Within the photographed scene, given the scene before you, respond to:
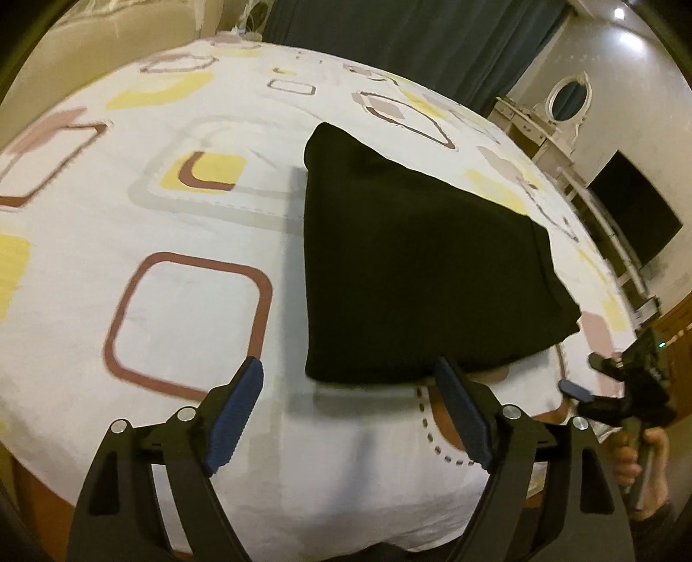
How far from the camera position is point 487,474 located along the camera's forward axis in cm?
14.8

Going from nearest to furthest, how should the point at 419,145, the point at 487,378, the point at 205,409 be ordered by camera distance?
the point at 205,409 → the point at 487,378 → the point at 419,145

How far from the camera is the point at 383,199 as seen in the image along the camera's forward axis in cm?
19.4

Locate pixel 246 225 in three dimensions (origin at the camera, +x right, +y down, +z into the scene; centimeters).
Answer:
(-8.5, -5.3, 20.6)

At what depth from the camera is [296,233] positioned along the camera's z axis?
21.8cm

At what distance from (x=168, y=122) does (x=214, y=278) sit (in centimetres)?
29.9

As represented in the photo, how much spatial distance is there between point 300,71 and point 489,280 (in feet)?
2.557

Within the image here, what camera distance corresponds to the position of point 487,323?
175 millimetres

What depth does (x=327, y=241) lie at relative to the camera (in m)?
0.166

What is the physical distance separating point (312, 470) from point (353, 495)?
0.098 feet

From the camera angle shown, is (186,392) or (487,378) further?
(487,378)

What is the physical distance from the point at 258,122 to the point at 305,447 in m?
0.394

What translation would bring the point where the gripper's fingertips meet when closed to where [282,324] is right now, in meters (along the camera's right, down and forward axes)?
(-0.043, -0.012, 0.040)

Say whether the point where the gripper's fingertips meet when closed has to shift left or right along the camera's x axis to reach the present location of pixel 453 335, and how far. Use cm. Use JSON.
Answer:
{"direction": "right", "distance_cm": 6.7}

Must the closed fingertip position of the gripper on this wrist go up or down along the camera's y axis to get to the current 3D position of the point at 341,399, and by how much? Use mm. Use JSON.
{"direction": "down", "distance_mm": 33}

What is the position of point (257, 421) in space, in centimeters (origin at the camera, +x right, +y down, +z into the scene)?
(-5.1, 7.4, 13.1)

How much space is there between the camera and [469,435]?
0.075 m

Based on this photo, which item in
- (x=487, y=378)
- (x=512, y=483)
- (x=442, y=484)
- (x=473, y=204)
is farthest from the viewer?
(x=473, y=204)

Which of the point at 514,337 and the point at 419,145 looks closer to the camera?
the point at 514,337

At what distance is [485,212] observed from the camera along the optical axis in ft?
0.810

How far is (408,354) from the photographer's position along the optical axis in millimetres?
143

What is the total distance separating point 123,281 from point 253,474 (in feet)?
0.511

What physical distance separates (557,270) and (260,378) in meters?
0.518

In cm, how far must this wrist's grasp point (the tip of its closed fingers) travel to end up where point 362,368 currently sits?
1.0

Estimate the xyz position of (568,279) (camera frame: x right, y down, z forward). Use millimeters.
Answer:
(438, -20, 395)

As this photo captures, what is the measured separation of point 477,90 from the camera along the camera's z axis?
2.163 metres

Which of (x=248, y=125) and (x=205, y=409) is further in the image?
(x=248, y=125)
